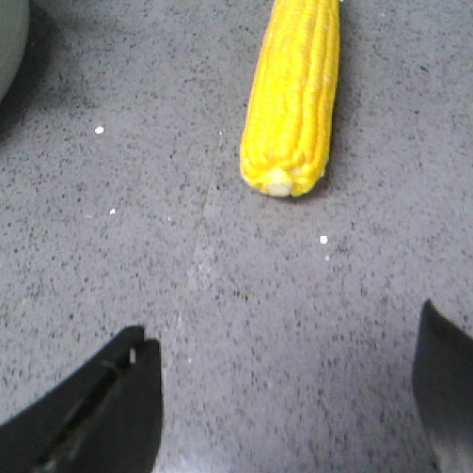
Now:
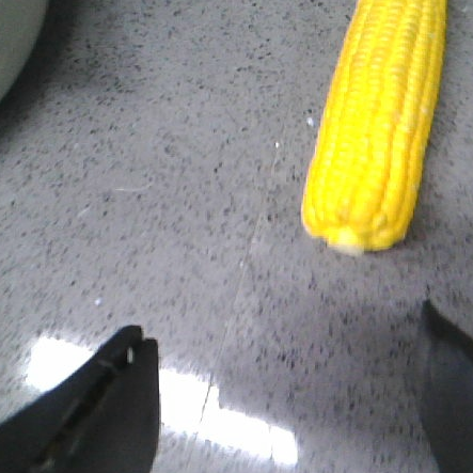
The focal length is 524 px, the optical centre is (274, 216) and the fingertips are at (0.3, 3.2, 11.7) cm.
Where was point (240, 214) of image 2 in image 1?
[194, 187]
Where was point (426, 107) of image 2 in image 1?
[328, 77]
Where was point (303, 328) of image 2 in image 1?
[253, 268]
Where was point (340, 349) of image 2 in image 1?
[285, 280]
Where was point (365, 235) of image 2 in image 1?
[288, 168]
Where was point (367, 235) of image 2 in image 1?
[290, 168]
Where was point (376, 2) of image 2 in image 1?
[282, 9]
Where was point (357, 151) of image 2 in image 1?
[276, 107]
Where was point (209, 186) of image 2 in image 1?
[166, 169]
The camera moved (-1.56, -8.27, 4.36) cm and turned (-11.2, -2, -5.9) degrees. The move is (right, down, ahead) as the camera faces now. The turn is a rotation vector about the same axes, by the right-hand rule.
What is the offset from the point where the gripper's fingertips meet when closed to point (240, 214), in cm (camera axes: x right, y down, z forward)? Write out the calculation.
In image 1: (194, 187)
Lens distortion: small
With the camera's turn undone = (194, 187) rotated by (11.2, 2, 5.9) degrees = (219, 75)
Disparity in y = 75 - 214 = -139 px
Pixels from centre = 75 - 216 = -141 px
Depth = (focal length * move down - pixels from centre * move ahead) / disparity = (524 * (-8.27) - (-141) * 4.36) / (-139) = (-4333.48 - (-614.76)) / (-139) = -3718.72 / (-139) = 26.8 cm
Right of the camera = (x - centre x) * depth / focal length = (240 - 274) * 26.8 / 524 = -1.7 cm
Down from the camera = (y - centre y) * depth / focal length = (214 - 216) * 26.8 / 524 = -0.1 cm
Offset = (right, down, depth) - fingertips = (-1.7, -0.1, 26.8) - (0.3, 3.2, 11.7) = (-2.0, -3.3, 15.1) cm
Would closing now pinch that exact spot? no
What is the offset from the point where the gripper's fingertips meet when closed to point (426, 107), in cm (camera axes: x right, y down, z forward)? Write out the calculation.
In image 1: (328, 77)
Lens distortion: small
With the camera's turn undone = (328, 77) rotated by (11.2, 2, 5.9) degrees = (372, -33)
Disparity in y = -33 - 107 = -140 px
Pixels from centre = -33 - 216 = -249 px
Depth = (focal length * move down - pixels from centre * move ahead) / disparity = (524 * (-8.27) - (-249) * 4.36) / (-140) = (-4333.48 - (-1085.64)) / (-140) = -3247.84 / (-140) = 23.2 cm
Right of the camera = (x - centre x) * depth / focal length = (426 - 274) * 23.2 / 524 = 6.7 cm
Down from the camera = (y - centre y) * depth / focal length = (107 - 216) * 23.2 / 524 = -4.8 cm
Offset = (right, down, depth) - fingertips = (6.7, -4.8, 23.2) - (0.3, 3.2, 11.7) = (6.4, -8.0, 11.5) cm
Would closing now pinch that exact spot? no
